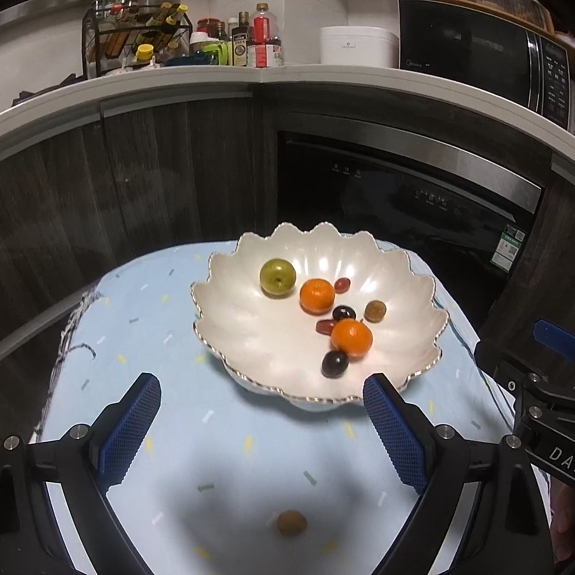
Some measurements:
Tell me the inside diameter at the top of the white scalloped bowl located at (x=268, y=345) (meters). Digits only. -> 0.272
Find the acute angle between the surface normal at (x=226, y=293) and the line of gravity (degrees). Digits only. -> 51
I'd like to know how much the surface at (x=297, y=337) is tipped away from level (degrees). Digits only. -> 1
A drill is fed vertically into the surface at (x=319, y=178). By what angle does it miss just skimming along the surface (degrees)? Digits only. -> 1
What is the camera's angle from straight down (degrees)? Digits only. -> 51
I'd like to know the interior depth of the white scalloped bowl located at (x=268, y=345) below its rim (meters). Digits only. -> 0.062
